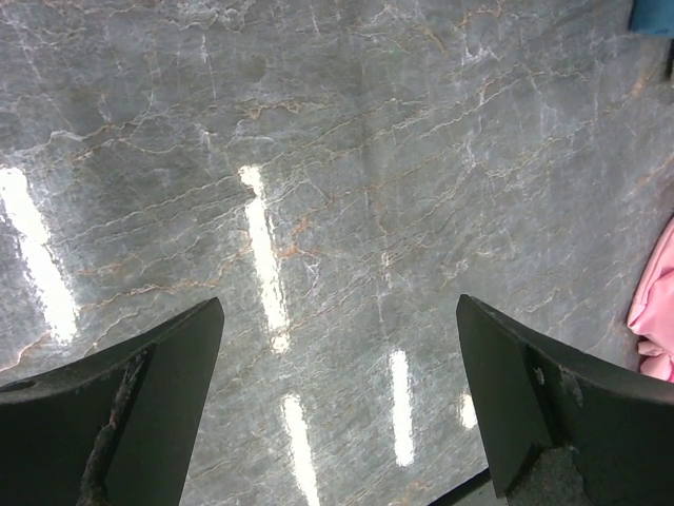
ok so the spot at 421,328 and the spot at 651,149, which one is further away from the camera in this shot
The spot at 651,149.

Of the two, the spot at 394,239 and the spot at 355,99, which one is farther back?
The spot at 394,239.

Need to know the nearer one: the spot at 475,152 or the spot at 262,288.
The spot at 262,288.

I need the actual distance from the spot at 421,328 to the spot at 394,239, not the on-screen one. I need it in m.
~0.084 metres.

